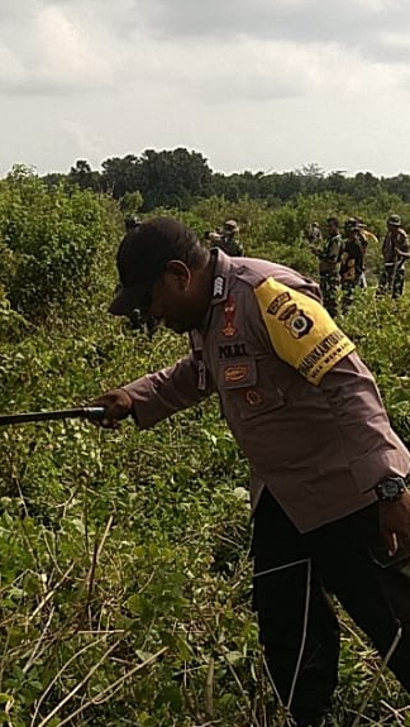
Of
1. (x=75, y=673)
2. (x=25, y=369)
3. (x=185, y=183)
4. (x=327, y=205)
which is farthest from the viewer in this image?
(x=185, y=183)

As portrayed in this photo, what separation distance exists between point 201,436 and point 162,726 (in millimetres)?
2926

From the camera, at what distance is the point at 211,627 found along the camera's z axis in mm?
2946

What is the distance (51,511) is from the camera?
3862 mm

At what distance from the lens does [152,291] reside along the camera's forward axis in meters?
2.72

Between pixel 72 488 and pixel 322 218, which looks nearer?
pixel 72 488

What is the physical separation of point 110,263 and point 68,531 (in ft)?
34.9

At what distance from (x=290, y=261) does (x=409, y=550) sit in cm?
1637

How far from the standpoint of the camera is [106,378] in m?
6.09

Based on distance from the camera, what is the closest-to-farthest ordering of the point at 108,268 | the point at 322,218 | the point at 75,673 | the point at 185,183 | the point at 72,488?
the point at 75,673, the point at 72,488, the point at 108,268, the point at 322,218, the point at 185,183

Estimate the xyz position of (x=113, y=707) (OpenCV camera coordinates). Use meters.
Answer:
(-0.24, 0.92, 2.45)

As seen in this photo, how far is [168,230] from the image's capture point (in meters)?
2.70

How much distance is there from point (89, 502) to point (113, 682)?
5.53 feet

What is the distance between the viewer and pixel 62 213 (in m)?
12.0

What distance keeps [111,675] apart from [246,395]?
841 mm

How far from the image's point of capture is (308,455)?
102 inches

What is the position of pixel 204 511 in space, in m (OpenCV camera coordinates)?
(0.00, 0.67, 4.30)

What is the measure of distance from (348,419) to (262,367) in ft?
0.88

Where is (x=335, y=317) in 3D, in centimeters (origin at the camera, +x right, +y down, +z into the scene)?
(111, -37, 842)

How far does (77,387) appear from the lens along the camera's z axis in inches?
225

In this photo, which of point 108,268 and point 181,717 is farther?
point 108,268

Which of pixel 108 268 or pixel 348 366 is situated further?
pixel 108 268

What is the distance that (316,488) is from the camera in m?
2.57
